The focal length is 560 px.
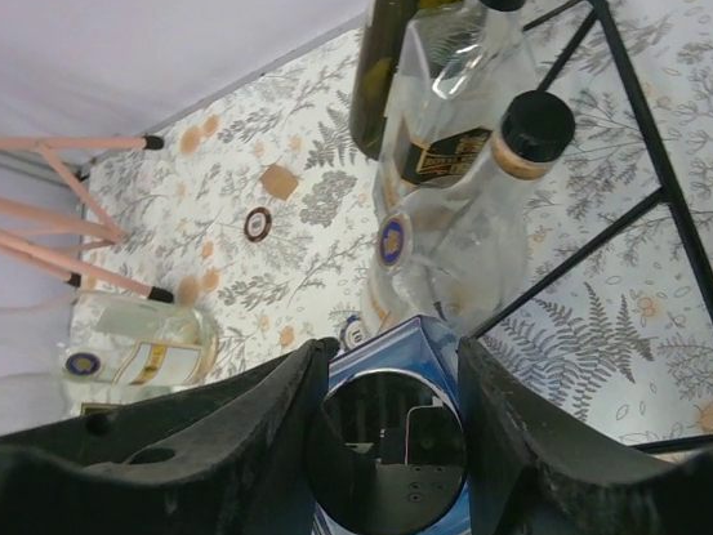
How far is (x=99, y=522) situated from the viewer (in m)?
0.042

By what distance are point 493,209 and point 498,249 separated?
0.099 feet

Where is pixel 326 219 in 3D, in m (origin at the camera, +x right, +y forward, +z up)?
(-0.029, 0.564, 0.048)

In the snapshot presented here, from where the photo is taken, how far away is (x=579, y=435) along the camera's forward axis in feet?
0.258

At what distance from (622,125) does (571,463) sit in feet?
1.319

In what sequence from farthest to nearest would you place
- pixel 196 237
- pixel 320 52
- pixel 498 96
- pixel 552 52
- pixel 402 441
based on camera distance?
pixel 196 237, pixel 320 52, pixel 552 52, pixel 498 96, pixel 402 441

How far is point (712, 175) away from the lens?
36.0cm

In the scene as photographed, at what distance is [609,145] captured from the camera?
1.336 ft

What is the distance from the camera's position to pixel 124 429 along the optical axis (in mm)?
172

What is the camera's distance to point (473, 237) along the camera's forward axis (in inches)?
11.34

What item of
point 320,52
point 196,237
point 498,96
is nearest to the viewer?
point 498,96

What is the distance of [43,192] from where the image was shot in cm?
91.2

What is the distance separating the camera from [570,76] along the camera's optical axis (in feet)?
1.436

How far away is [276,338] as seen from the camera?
572 millimetres

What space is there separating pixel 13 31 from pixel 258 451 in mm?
707

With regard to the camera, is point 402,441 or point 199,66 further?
point 199,66

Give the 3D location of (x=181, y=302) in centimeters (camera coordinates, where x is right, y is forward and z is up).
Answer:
(-20.7, 67.7, -4.2)

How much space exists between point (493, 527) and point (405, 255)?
0.726 feet

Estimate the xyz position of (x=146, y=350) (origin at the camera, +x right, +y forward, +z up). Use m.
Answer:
(-0.201, 0.548, -0.080)

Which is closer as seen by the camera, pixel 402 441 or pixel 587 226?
pixel 402 441

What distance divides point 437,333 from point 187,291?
22.19 inches

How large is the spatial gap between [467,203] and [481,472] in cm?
19.7

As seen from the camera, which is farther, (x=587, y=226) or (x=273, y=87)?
(x=273, y=87)
